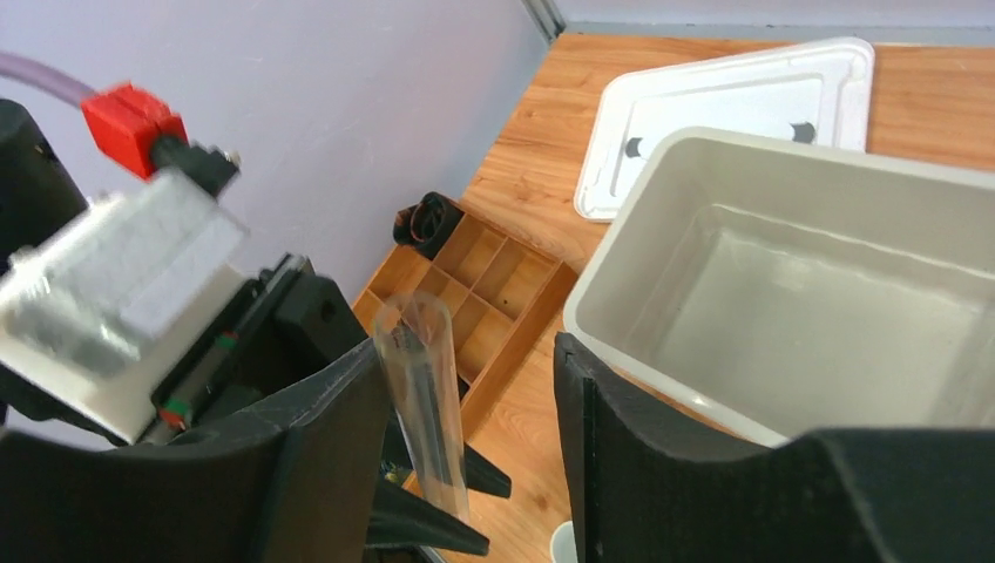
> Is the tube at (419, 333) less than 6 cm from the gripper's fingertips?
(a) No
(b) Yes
b
